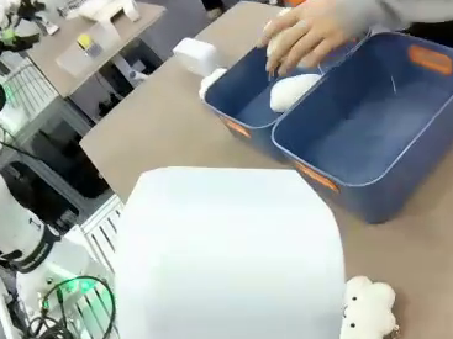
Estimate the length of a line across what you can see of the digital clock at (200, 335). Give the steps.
Real span: about 4.7 cm
Edges: (120, 335), (337, 335)
Span in pixels = 337 - 120 = 217 px
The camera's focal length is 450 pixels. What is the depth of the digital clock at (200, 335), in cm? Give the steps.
Distance = focal length * real span / span in pixels = 450 * 4.7 / 217 = 9.7 cm
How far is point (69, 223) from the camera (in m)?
2.370
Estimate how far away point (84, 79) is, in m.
1.847
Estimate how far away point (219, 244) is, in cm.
9.1
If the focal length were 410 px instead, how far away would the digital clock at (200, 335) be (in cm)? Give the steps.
Distance = focal length * real span / span in pixels = 410 * 4.7 / 217 = 8.9 cm
